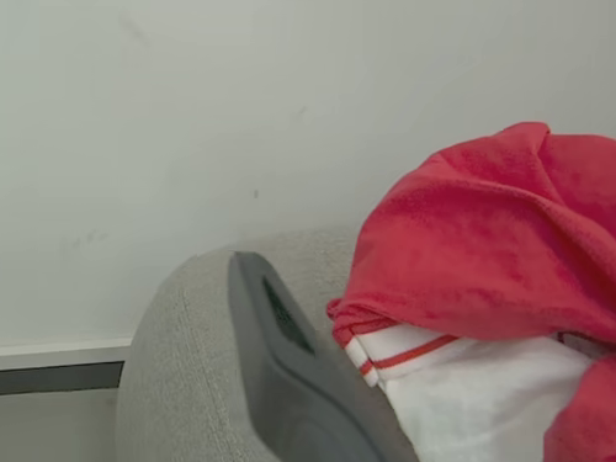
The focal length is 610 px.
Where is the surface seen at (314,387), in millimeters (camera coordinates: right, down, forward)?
(1, 20, 80)

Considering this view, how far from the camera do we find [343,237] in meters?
0.418

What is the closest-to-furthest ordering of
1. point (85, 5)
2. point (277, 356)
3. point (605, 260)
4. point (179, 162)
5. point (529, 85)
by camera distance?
1. point (277, 356)
2. point (605, 260)
3. point (85, 5)
4. point (179, 162)
5. point (529, 85)

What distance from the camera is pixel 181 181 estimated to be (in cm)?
61.9

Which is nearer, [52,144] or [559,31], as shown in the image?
[52,144]

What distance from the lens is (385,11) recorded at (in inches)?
24.01

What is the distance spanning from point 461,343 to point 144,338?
210 millimetres

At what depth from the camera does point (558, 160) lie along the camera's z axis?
0.848 feet

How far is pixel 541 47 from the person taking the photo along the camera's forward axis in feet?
2.255

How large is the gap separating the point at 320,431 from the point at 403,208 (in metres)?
0.192

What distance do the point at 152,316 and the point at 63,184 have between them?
0.248 metres

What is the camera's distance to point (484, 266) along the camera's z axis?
237 millimetres

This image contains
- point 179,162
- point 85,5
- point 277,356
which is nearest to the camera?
point 277,356

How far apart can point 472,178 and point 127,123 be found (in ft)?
1.298

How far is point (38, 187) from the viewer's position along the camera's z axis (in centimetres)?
56.3

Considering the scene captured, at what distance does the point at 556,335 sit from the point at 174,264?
46.7 cm

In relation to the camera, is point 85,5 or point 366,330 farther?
point 85,5

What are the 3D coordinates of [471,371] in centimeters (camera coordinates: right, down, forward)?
(5.6, 5.1, 24.2)

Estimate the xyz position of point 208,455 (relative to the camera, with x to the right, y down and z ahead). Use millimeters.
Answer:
(-45, 105, 279)

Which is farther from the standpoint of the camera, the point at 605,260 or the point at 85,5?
the point at 85,5

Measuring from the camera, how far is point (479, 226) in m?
0.246

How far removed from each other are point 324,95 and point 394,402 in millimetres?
437

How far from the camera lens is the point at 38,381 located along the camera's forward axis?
26.16 inches
